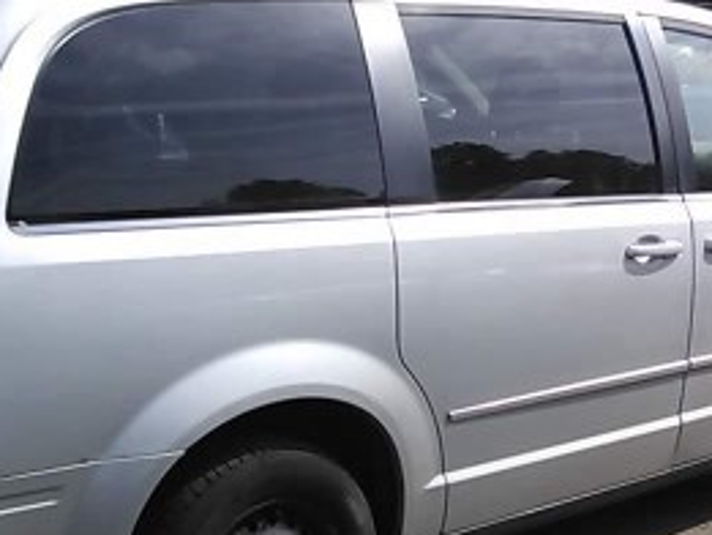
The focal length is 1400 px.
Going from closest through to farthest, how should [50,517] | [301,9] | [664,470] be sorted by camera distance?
[50,517], [301,9], [664,470]

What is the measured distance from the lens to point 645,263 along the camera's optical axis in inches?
167

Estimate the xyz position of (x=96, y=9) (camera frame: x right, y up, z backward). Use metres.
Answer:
(-0.60, 0.59, -3.25)

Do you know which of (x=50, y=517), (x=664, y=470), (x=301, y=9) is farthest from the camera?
(x=664, y=470)

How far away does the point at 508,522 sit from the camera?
403 centimetres

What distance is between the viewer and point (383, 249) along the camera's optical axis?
3566 mm

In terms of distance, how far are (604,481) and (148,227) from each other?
1.82 meters

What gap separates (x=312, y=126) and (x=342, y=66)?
20 cm

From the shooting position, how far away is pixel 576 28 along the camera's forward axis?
433cm

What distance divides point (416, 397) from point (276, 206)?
0.64 m

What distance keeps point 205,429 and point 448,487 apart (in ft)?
2.91

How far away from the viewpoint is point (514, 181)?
3.98 meters

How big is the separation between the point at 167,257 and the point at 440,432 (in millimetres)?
979

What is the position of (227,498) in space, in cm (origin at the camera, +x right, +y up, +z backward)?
(-30, -54, -324)

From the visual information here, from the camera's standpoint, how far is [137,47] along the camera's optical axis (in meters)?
3.30

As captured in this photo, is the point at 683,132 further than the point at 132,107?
Yes

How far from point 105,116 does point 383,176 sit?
795 mm

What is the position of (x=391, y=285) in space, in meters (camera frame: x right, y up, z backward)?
(0.09, -0.05, -3.56)

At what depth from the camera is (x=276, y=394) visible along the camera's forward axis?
3.29 metres

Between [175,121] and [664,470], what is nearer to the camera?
[175,121]

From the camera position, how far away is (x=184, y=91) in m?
3.36

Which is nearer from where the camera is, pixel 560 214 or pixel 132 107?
pixel 132 107

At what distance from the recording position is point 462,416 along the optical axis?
3773 mm
